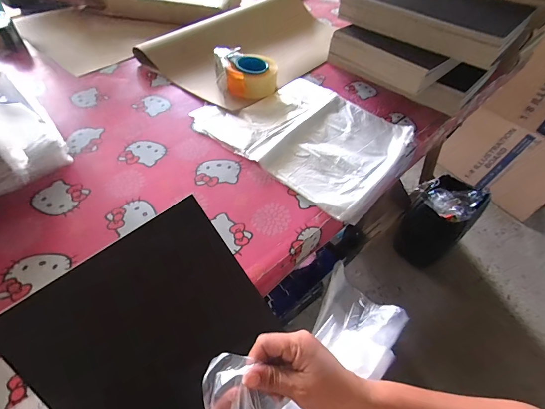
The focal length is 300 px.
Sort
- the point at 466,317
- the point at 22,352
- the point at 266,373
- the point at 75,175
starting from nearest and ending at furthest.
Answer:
the point at 266,373 < the point at 22,352 < the point at 75,175 < the point at 466,317

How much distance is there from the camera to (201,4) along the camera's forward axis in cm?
102.5

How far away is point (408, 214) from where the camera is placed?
1.295 meters

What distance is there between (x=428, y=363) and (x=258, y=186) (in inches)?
45.63

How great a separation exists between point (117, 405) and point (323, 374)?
256 mm

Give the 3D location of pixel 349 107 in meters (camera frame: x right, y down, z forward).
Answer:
(0.185, -0.232, 0.725)

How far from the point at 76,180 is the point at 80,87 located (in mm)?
326

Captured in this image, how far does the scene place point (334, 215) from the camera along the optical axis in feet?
1.706

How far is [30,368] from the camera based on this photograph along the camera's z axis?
1.027 feet

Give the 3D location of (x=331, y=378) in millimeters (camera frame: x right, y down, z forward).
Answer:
(52, 152, 265)

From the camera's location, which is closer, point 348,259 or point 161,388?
point 161,388

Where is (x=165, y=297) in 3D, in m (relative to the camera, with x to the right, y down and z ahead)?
(-0.145, 0.126, 0.409)

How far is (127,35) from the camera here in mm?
982

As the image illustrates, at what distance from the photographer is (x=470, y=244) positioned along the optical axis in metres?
1.448

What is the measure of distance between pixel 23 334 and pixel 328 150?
549 mm

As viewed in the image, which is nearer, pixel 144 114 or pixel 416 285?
pixel 144 114

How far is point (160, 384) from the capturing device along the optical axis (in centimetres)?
38.1

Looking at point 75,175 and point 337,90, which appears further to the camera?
point 337,90

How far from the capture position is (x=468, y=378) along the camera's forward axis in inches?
49.96

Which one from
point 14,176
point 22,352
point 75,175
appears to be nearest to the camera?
point 22,352

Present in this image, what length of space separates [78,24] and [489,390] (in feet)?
6.682

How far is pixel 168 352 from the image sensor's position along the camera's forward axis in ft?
1.301

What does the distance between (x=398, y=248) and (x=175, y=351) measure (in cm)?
119.5
